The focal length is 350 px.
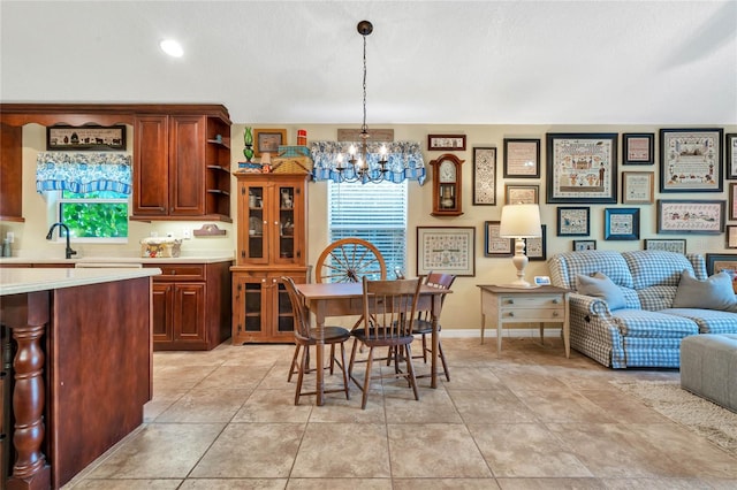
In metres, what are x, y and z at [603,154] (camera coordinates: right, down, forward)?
(2.76, -1.06, 4.13)

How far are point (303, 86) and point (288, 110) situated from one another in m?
0.43

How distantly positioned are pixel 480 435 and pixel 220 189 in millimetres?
3571

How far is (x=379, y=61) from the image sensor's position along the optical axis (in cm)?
329

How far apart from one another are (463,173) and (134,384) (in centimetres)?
365

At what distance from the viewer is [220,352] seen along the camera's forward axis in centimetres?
354

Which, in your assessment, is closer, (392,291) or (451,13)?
(392,291)

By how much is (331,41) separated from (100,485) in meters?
3.37

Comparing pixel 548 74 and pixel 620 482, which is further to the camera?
pixel 548 74

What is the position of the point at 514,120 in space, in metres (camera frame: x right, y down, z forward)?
(1.69, -1.45, 4.08)

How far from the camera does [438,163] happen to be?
4.04 m

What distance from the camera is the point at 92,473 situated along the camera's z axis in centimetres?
165

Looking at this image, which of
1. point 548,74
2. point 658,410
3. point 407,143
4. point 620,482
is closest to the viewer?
point 620,482

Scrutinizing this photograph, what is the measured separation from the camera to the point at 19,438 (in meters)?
1.41

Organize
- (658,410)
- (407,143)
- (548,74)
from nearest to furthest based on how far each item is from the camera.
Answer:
(658,410)
(548,74)
(407,143)

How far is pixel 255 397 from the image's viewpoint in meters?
2.48

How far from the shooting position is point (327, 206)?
164 inches

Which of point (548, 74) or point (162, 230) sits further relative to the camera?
point (162, 230)

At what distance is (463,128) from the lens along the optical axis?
4.14 m

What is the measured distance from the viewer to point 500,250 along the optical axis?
13.7 feet

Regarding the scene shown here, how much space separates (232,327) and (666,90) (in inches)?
209

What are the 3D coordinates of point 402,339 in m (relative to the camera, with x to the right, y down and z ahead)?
(0.24, 0.66, 2.46)

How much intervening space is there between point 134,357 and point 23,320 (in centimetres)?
69
